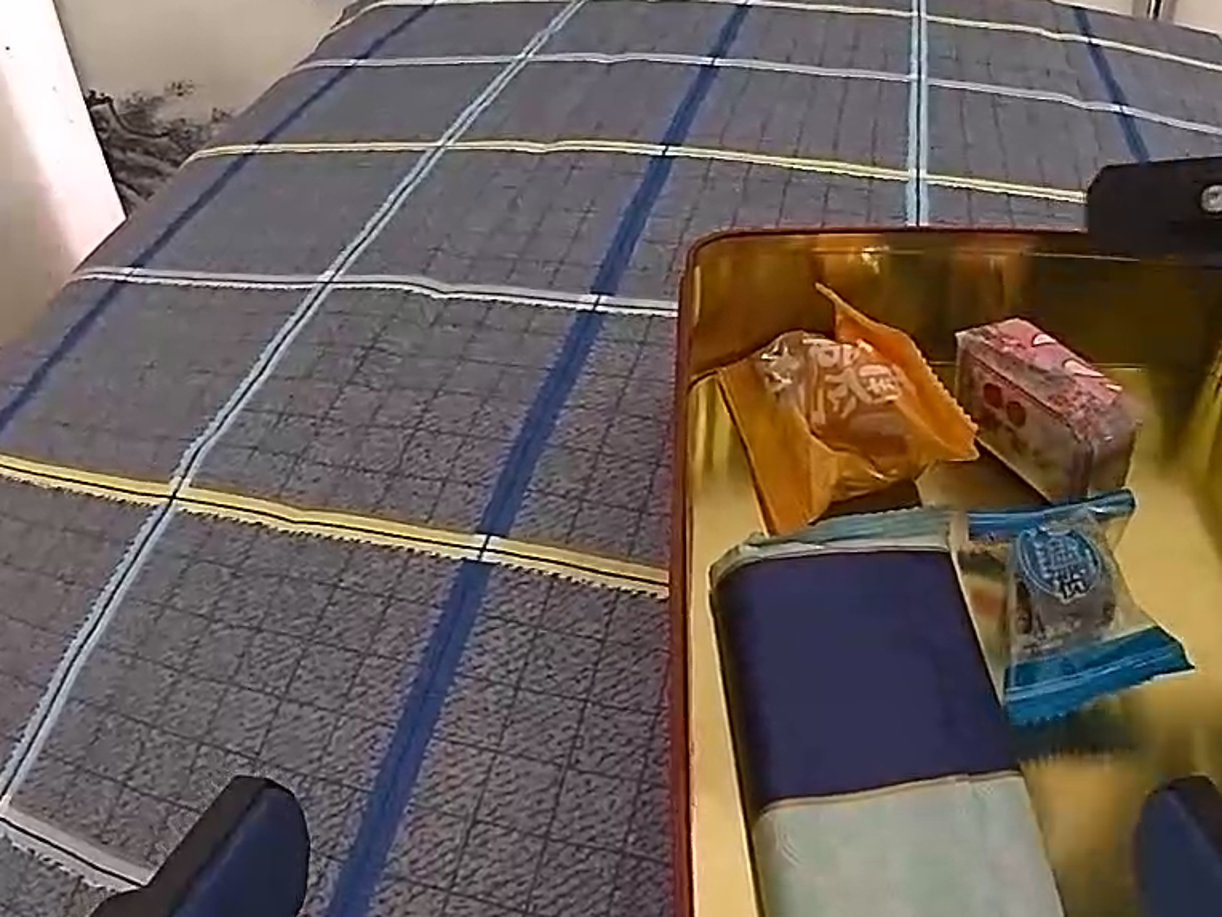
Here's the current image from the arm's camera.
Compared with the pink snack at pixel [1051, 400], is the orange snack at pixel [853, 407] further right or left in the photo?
left
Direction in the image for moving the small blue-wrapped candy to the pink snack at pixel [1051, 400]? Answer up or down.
up
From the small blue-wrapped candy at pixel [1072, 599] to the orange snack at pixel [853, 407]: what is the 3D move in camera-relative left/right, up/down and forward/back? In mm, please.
left by 46 mm, up by 44 mm, forward by 27 mm
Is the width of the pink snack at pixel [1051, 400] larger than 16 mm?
yes
